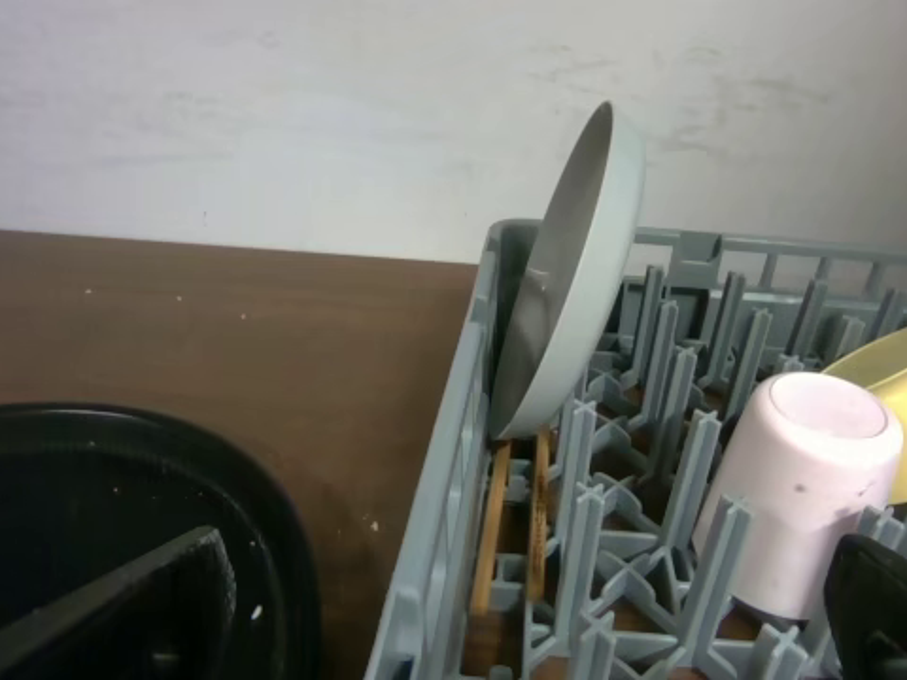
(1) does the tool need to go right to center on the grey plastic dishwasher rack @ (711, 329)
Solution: yep
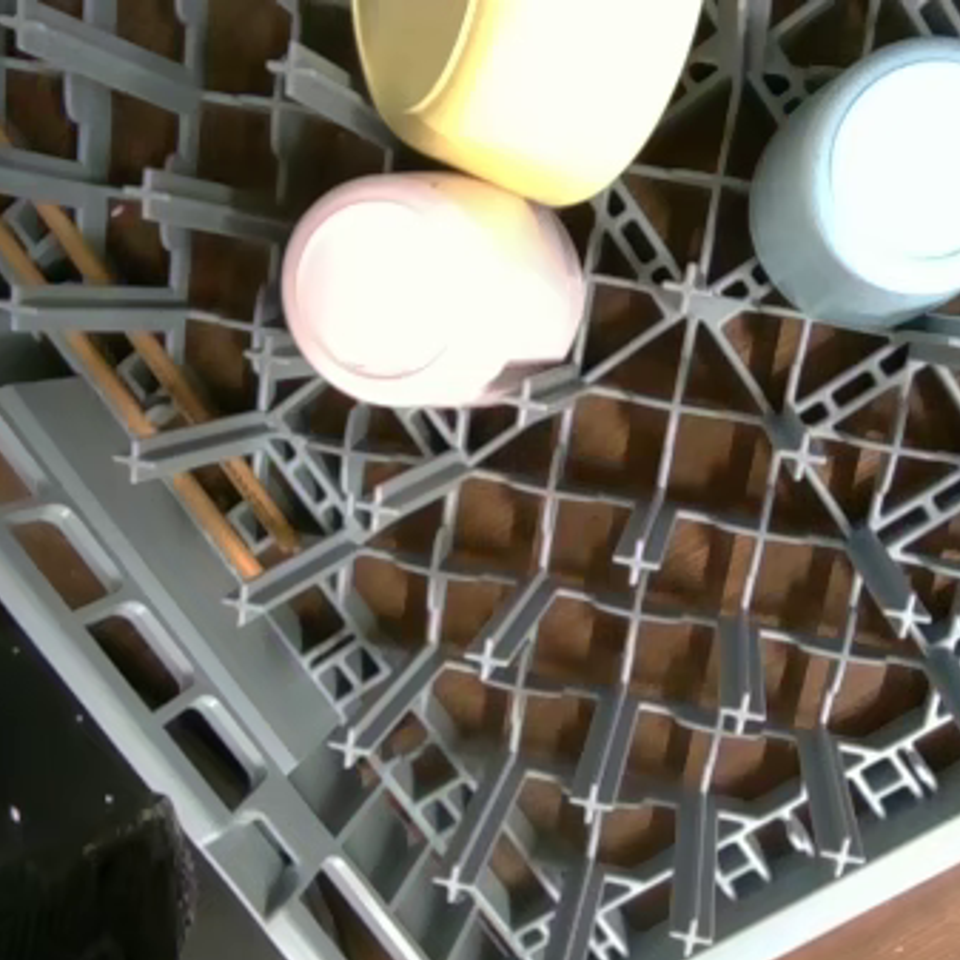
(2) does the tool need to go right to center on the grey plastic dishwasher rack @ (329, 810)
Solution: nope
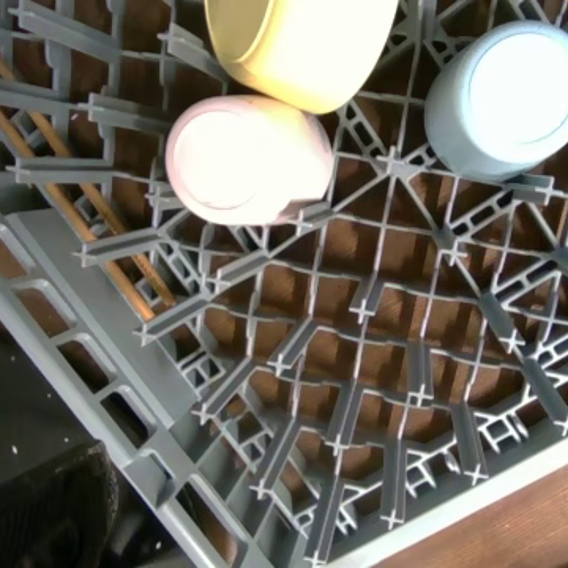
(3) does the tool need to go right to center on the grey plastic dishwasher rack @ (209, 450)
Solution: nope
